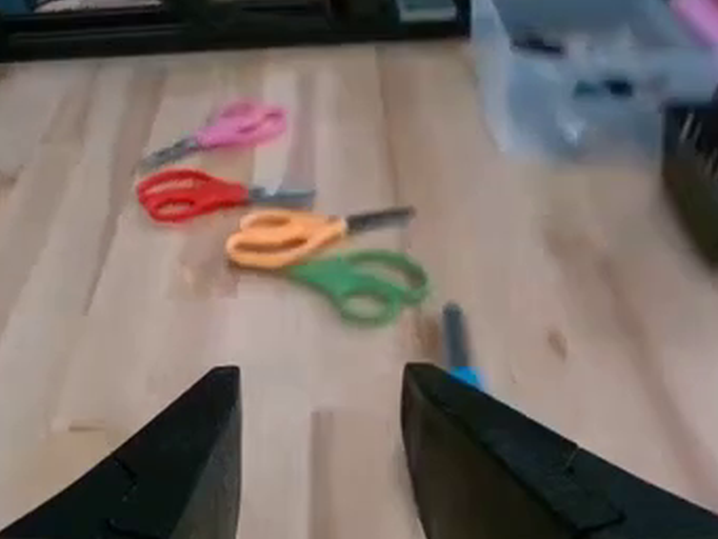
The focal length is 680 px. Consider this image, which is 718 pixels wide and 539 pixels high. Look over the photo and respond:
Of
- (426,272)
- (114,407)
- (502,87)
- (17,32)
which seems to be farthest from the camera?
(17,32)

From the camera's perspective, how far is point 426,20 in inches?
25.01

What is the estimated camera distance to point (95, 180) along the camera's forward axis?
1.592 feet

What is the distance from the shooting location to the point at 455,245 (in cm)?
43.4

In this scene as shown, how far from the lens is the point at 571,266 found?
0.422 metres

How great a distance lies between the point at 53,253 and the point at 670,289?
0.373 meters

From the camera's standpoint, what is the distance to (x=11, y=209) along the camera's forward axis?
0.459 meters

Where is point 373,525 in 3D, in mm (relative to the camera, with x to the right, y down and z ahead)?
(6, 111, 298)

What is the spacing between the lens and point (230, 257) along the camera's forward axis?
0.414 meters

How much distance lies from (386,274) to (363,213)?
0.060 meters

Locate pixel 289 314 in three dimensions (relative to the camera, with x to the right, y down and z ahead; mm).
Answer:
(-40, 26, 389)

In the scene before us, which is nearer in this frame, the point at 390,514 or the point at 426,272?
the point at 390,514

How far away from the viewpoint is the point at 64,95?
582 millimetres

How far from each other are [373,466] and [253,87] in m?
0.379

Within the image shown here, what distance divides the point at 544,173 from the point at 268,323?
0.228 m

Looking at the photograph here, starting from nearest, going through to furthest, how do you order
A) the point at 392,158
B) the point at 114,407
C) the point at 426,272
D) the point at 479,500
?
the point at 479,500 → the point at 114,407 → the point at 426,272 → the point at 392,158

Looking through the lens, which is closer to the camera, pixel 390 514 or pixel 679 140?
pixel 390 514

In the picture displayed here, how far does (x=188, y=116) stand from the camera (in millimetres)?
552

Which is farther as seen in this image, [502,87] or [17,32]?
[17,32]

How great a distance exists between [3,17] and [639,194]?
0.581 meters

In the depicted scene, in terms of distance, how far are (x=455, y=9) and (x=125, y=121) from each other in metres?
0.315

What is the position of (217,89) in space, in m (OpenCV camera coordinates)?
(-0.123, -0.156, 0.585)

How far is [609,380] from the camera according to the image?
360mm
